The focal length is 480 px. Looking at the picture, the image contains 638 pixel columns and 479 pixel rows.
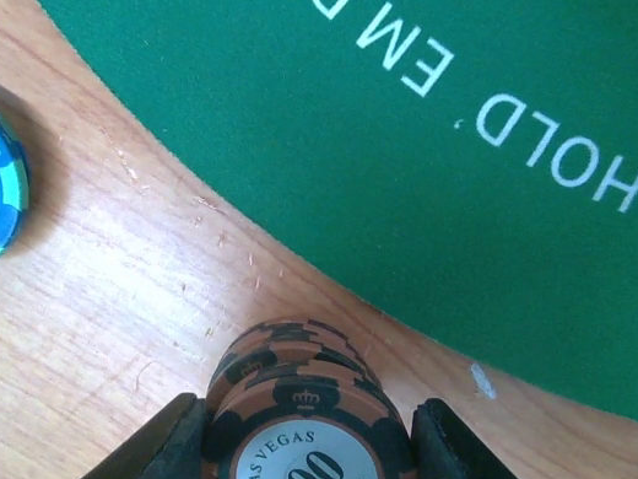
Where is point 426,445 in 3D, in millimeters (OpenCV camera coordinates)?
(17, 32, 75)

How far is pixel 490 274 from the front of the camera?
0.108m

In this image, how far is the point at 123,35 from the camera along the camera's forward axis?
103mm

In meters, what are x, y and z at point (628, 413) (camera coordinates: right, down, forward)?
(0.072, 0.040, 0.111)

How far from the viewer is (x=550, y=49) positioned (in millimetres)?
99

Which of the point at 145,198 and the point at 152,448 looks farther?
the point at 145,198

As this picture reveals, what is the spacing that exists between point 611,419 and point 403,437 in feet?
0.236

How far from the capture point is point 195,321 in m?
0.116

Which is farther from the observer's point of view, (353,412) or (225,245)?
(225,245)

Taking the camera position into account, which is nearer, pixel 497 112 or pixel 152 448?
pixel 152 448

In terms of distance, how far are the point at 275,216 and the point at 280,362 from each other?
3.3 centimetres

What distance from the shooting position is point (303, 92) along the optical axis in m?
0.103

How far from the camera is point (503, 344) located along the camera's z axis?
0.362ft

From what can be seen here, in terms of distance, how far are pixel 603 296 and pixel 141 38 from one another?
0.380 feet

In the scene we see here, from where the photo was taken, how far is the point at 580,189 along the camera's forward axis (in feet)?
0.340

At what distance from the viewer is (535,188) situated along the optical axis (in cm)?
10.4

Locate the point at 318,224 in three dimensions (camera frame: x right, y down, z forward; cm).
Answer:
(0.0, -0.3, 10.8)

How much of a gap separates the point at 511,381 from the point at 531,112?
6.2 cm

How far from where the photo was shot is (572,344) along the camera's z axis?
0.109 metres

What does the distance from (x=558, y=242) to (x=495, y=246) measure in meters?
0.014

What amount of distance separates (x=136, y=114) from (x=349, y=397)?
75mm
